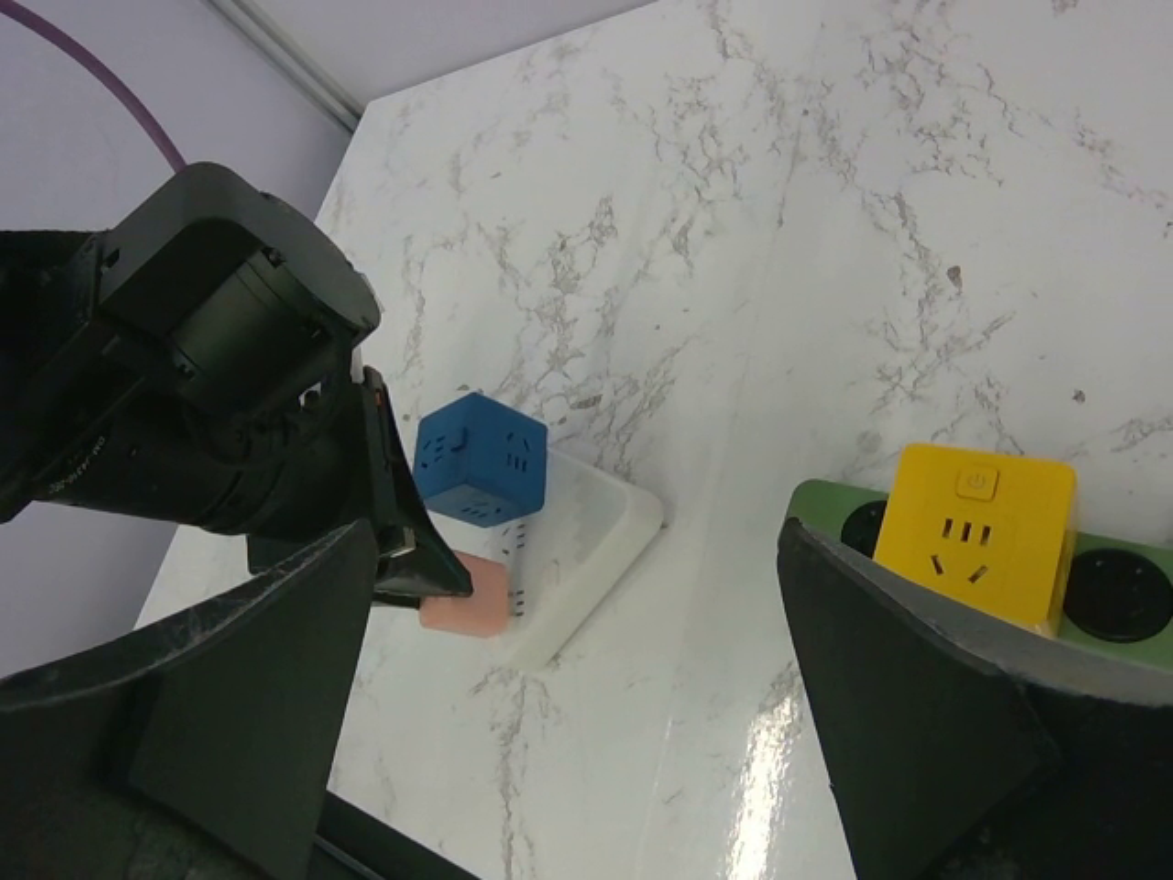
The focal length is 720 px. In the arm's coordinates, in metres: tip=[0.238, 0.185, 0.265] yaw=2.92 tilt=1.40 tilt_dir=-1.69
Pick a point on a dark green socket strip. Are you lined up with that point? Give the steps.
Dark green socket strip: pixel (1118, 598)
Going straight down, the gripper lands at: (865, 704)
Gap right in the image ~ 0.108 m
Gap up in the image ~ 0.025 m
Image right, in the arm's axes = (cos(yaw), sin(yaw)) = (cos(2.92), sin(2.92)) = (-0.976, 0.220)
Image up, in the arm's axes = (-sin(yaw), cos(yaw)) = (-0.220, -0.976)
Move = gap right * image right + gap up * image up = 0.108 * (-0.976, 0.220) + 0.025 * (-0.220, -0.976) = (-0.111, -0.001) m
New position = tip + move = (0.238, 0.185) + (-0.111, -0.001) = (0.127, 0.184) m
Length of the move = sqrt((-0.111)**2 + (-0.001)**2) = 0.111 m
Lined up (within 0.02 m)? 0.111 >= 0.02, so no
